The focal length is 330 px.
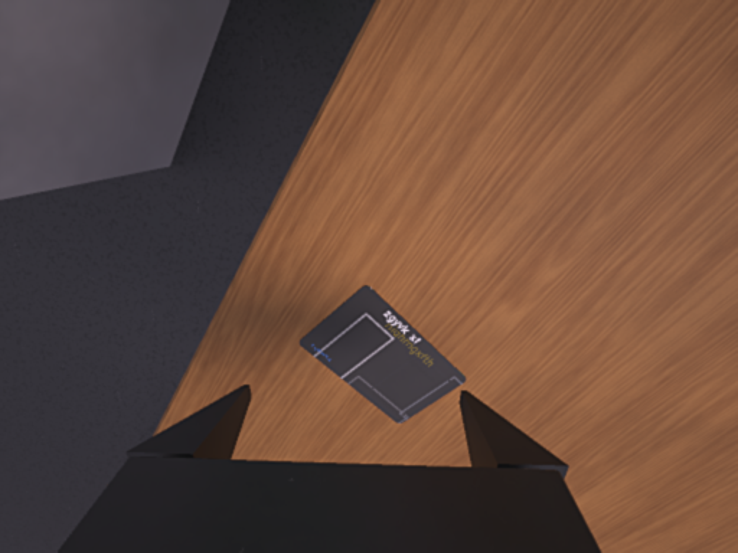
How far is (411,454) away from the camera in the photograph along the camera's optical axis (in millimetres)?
222

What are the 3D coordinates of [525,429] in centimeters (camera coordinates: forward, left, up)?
(21.1, -9.9, -9.7)

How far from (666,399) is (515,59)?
0.210 metres

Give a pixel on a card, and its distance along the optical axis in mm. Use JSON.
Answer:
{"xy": [382, 356], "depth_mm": 188}

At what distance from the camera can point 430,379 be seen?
0.638 feet

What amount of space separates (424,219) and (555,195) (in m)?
0.059

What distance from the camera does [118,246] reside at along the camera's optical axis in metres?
0.883

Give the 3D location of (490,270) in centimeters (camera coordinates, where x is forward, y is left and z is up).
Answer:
(16.6, -6.1, 0.3)

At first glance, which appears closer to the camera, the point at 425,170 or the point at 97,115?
the point at 425,170

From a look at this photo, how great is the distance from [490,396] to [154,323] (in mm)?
1056

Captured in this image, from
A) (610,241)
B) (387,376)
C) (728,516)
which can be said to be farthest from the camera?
(728,516)

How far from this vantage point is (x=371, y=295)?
0.565 ft

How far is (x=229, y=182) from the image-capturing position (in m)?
0.807

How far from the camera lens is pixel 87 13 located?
1.341ft

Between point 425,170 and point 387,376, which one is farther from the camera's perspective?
point 387,376

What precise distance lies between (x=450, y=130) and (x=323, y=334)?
11.9 centimetres

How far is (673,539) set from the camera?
255mm

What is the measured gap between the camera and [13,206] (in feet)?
2.768
